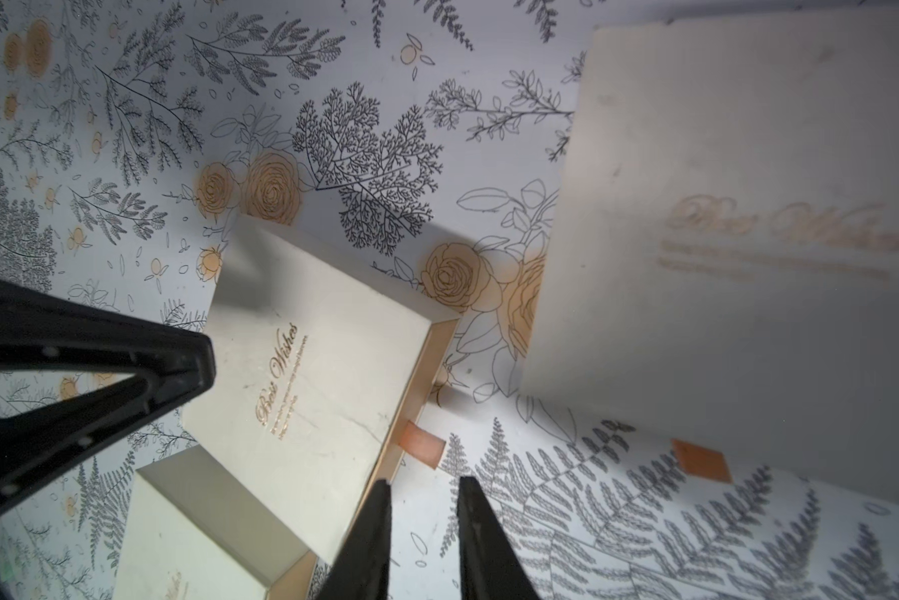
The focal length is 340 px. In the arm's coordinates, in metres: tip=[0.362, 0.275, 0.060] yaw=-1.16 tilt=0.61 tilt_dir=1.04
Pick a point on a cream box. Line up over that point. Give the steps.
Cream box: at (331, 343)
Going straight down, the gripper lands at: (464, 441)
Offset right in the image ≈ -0.039 m
Offset up in the image ≈ 0.038 m
Image right, in the arm's axes = (cos(yaw), sin(yaw)) = (cos(-1.16), sin(-1.16)) = (0.399, -0.917)
Image up, in the arm's axes = (-sin(yaw), cos(yaw)) = (0.917, 0.399)
Move = offset right × image right + offset up × image up = -0.039 × (0.399, -0.917) + 0.038 × (0.917, 0.399) = (0.019, 0.051) m
New position = tip + move = (0.362, 0.275) + (0.019, 0.051) = (0.381, 0.326) m
Length of the move = √(0.019² + 0.051²) = 0.054 m
Already lined up (within 0.02 m)? 0.054 ≥ 0.02, so no
